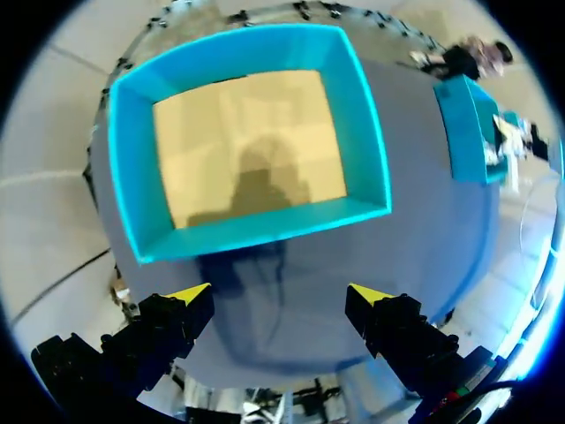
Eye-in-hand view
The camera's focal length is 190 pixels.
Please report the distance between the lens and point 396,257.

41.6 centimetres.

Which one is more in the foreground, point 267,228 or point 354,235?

Point 267,228.

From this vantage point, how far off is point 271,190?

34.5 centimetres.

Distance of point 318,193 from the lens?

35.5 centimetres.

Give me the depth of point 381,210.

22.8 centimetres.

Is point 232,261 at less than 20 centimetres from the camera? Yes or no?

No.

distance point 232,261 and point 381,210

29.4 centimetres.

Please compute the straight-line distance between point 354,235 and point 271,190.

20.5 centimetres.

